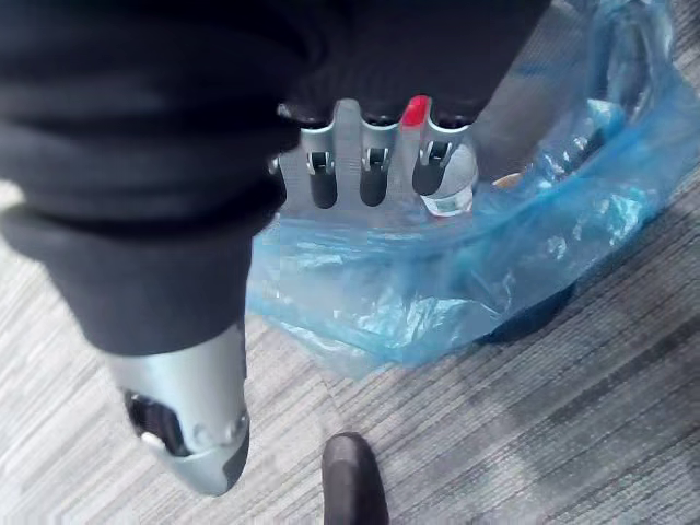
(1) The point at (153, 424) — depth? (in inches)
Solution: About 3.4 inches.
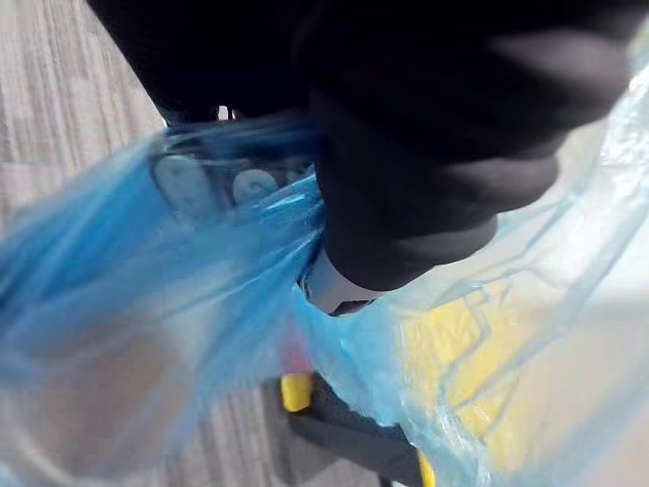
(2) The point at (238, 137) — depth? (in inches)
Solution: About 3.4 inches.
